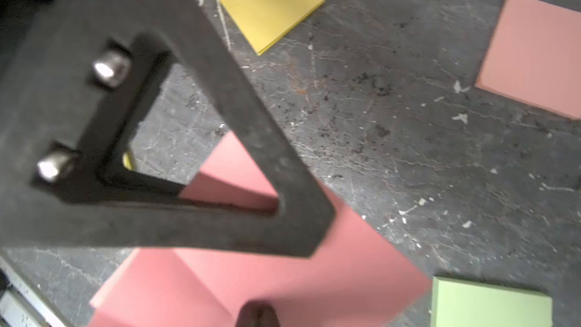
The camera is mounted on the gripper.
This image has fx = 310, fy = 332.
Compared with the spot now at the image centre, does the pink page seen at (549, 44) slip out of the picture earlier or later when the camera turns right?
Options: later | earlier
later
If a right-to-left scan line sweeps across the photo, does it pass the gripper before or after the pink page seen at (549, 44)?
Options: after | before
after
